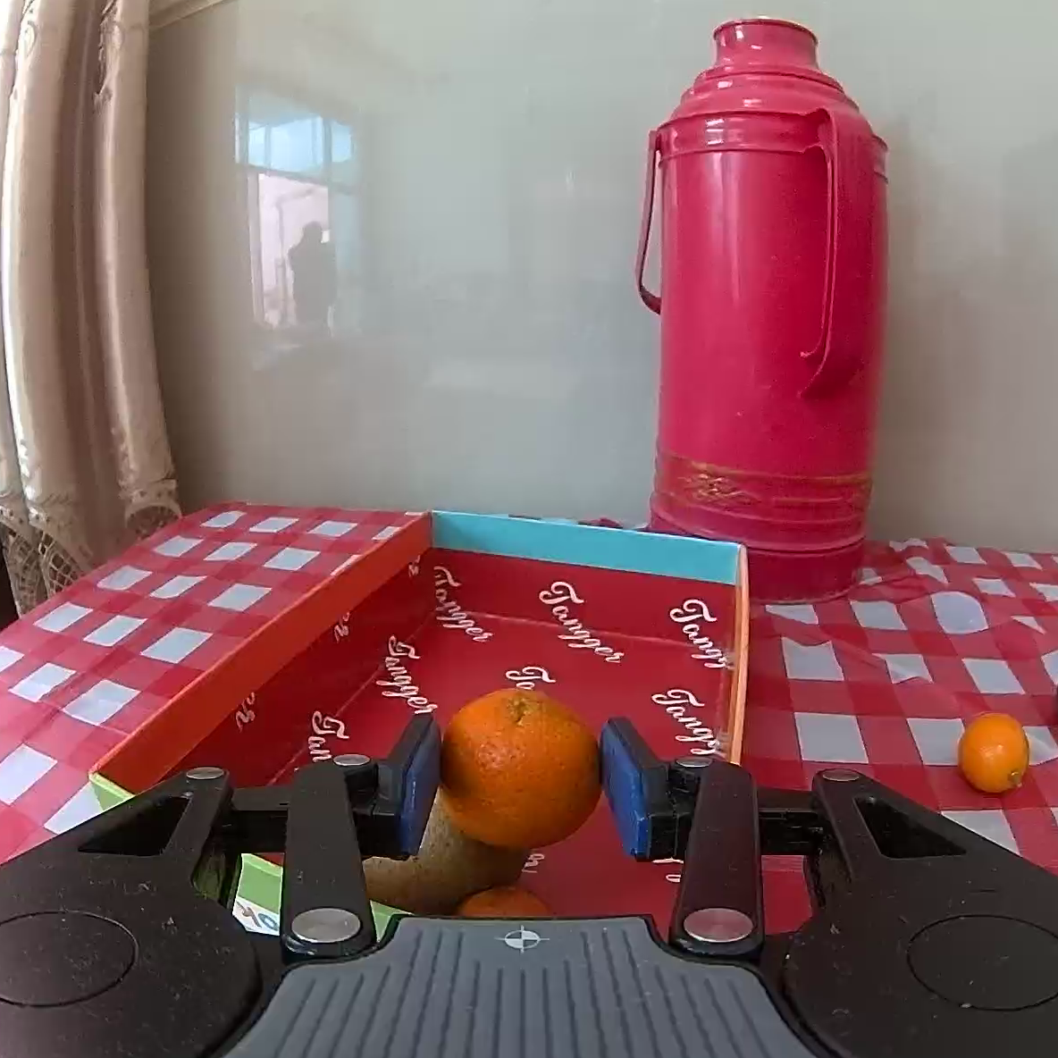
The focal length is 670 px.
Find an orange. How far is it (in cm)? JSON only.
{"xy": [520, 779], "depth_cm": 12.6}
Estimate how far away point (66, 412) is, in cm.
49.3
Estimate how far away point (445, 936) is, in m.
0.06
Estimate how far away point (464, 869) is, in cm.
15.9
